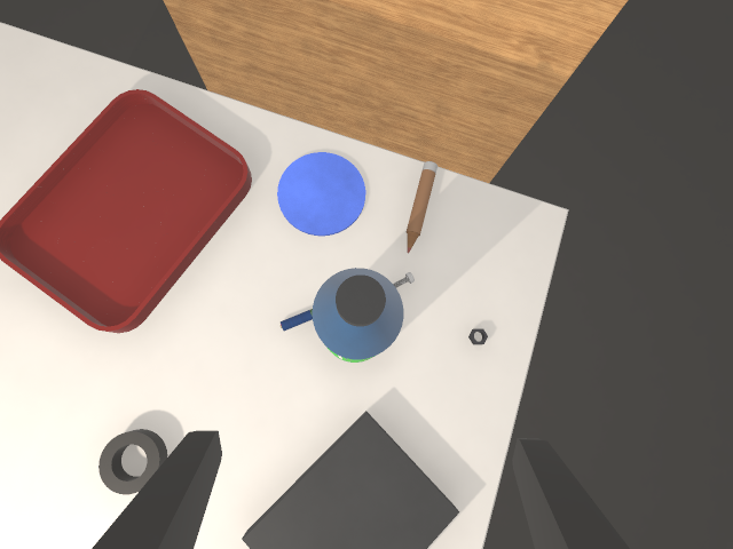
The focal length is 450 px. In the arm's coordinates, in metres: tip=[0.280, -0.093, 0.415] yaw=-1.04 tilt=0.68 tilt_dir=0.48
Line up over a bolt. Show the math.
Bolt: pixel (404, 280)
Going straight down, the gripper lands at: (351, 388)
Gap right in the picture ≈ 0.051 m
Gap up in the picture ≈ 0.111 m
Picture right, in the arm's axes = (cos(yaw), sin(yaw)) = (cos(-1.04), sin(-1.04)) = (0.506, -0.862)
Picture up, in the arm's axes = (-sin(yaw), cos(yaw)) = (0.862, 0.506)
Move = gap right · picture right + gap up · picture up = 0.051 · (0.506, -0.862) + 0.111 · (0.862, 0.506) = (0.121, 0.012) m
Goal = tip + move = (0.280, -0.093) + (0.121, 0.012) = (0.401, -0.081) m
Length of the move = √(0.121² + 0.012²) = 0.122 m
Lined up before the move (within 0.02 m)? 0.122 ≥ 0.02, so no
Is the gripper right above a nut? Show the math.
Nut: pixel (482, 333)
Going straight down, the gripper lands at: (351, 388)
Gap right in the picture ≈ 0.133 m
Gap up in the picture ≈ 0.059 m
Picture right, in the arm's axes = (cos(yaw), sin(yaw)) = (cos(-1.04), sin(-1.04)) = (0.506, -0.862)
Picture up, in the arm's axes = (-sin(yaw), cos(yaw)) = (0.862, 0.506)
Move = gap right · picture right + gap up · picture up = 0.133 · (0.506, -0.862) + 0.059 · (0.862, 0.506) = (0.118, -0.085) m
Goal = tip + move = (0.280, -0.093) + (0.118, -0.085) = (0.398, -0.178) m
Length of the move = √(0.118² + (-0.085)²) = 0.145 m
Lined up (within 0.02 m)? 0.145 ≥ 0.02, so no
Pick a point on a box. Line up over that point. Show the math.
Box: pixel (356, 500)
Going straight down, the gripper lands at: (351, 388)
Gap right in the picture ≈ 0.008 m
Gap up in the picture ≈ -0.097 m
Picture right, in the arm's axes = (cos(yaw), sin(yaw)) = (cos(-1.04), sin(-1.04)) = (0.506, -0.862)
Picture up, in the arm's axes = (-sin(yaw), cos(yaw)) = (0.862, 0.506)
Move = gap right · picture right + gap up · picture up = 0.008 · (0.506, -0.862) + (-0.097) · (0.862, 0.506) = (-0.080, -0.056) m
Goal = tip + move = (0.280, -0.093) + (-0.080, -0.056) = (0.200, -0.149) m
Length of the move = √((-0.080)² + (-0.056)²) = 0.098 m
Lined up before the move (within 0.02 m)? 0.098 ≥ 0.02, so no
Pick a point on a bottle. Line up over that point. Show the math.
Bottle: pixel (357, 310)
Going straight down, the gripper lands at: (351, 388)
Gap right in the picture ≈ 0.000 m
Gap up in the picture ≈ 0.053 m
Picture right, in the arm's axes = (cos(yaw), sin(yaw)) = (cos(-1.04), sin(-1.04)) = (0.506, -0.862)
Picture up, in the arm's axes = (-sin(yaw), cos(yaw)) = (0.862, 0.506)
Move = gap right · picture right + gap up · picture up = 0.000 · (0.506, -0.862) + 0.053 · (0.862, 0.506) = (0.046, 0.027) m
Goal = tip + move = (0.280, -0.093) + (0.046, 0.027) = (0.326, -0.066) m
Length of the move = √(0.046² + 0.027²) = 0.053 m
Lined up before the move (within 0.02 m)? 0.053 ≥ 0.02, so no
